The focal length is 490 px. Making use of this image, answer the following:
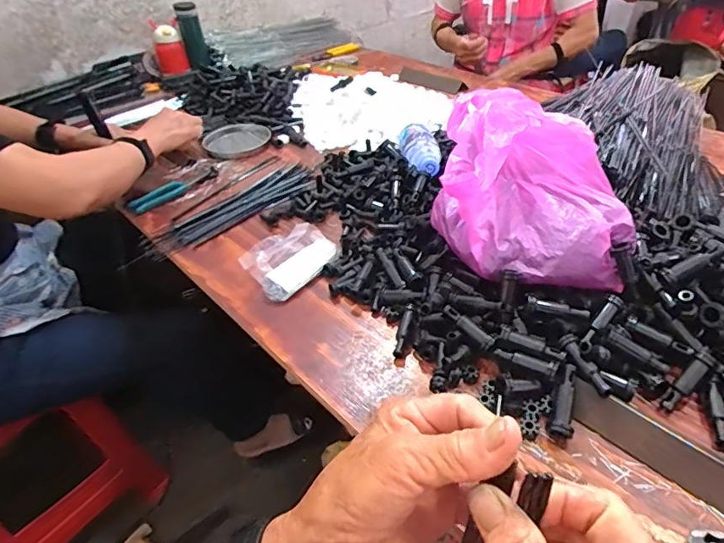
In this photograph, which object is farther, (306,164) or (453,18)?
(453,18)

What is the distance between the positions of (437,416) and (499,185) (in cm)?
38.1

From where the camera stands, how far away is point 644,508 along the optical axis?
0.41 meters

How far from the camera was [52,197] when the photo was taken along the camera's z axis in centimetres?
70.4

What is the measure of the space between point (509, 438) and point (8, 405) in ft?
3.09

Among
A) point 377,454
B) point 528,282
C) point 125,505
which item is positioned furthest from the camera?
point 125,505

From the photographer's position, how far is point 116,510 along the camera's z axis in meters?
1.15

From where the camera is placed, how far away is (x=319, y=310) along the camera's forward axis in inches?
24.38

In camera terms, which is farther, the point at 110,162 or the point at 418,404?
the point at 110,162

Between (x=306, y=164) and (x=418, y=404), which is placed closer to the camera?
(x=418, y=404)

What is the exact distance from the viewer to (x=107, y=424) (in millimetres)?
1053

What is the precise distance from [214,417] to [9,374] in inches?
19.61

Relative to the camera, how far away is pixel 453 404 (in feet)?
0.88

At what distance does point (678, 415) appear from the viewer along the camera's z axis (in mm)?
462

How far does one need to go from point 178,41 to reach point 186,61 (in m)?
0.06

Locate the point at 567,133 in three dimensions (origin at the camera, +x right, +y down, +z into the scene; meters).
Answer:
(0.250, -0.168, 0.562)

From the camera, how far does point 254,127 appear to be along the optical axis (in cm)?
103.1

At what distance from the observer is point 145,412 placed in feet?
3.66

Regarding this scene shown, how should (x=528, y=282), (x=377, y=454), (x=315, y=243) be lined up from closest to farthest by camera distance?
(x=377, y=454)
(x=528, y=282)
(x=315, y=243)

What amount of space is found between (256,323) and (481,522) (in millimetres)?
432

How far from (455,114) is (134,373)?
2.713 ft

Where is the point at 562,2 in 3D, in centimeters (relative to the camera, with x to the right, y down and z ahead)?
(55.7, -74.6, 126.0)

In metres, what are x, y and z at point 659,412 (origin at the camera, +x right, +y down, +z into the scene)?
(0.289, 0.136, 0.467)
